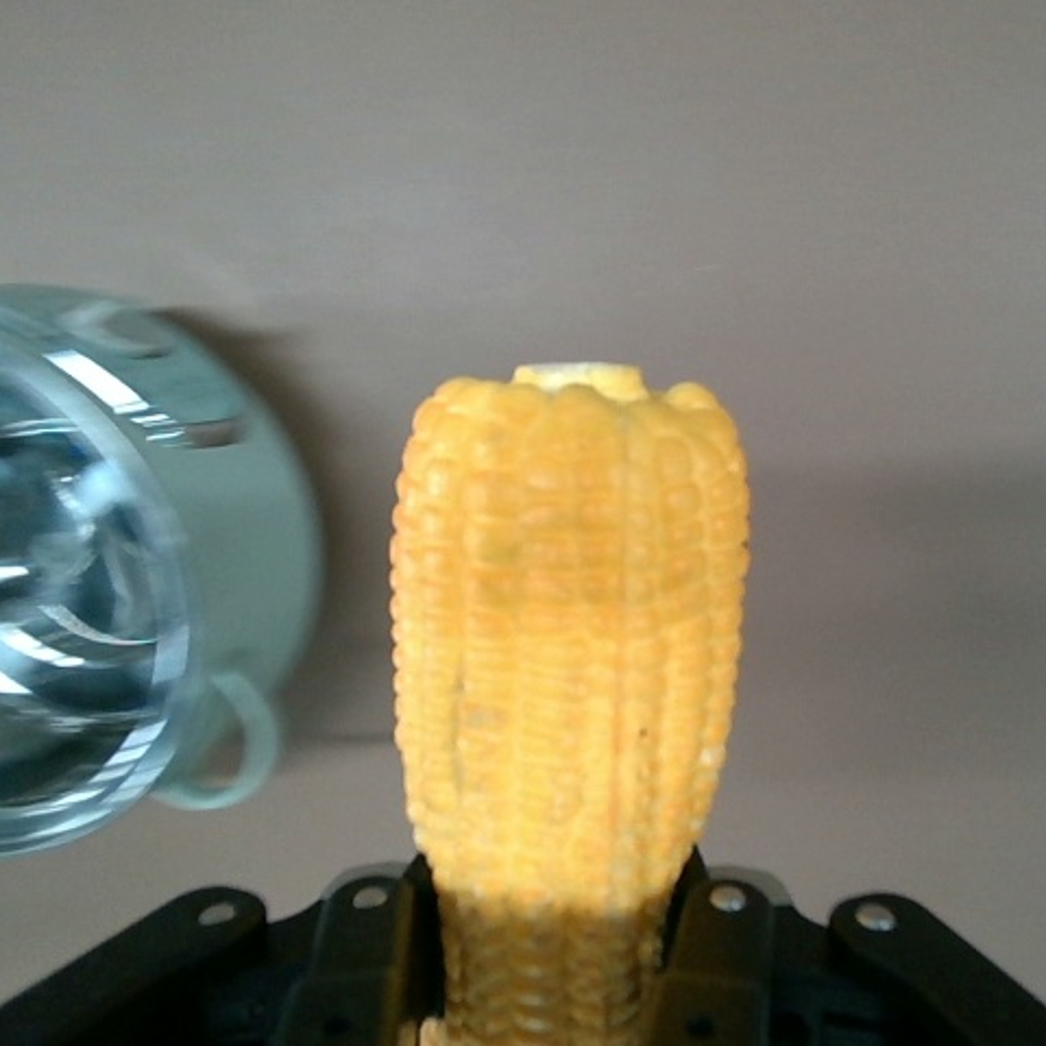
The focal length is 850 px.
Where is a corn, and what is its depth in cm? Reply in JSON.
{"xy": [569, 517], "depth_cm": 10.6}
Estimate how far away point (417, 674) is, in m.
0.114
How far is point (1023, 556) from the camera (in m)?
0.446
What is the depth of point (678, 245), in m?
0.423
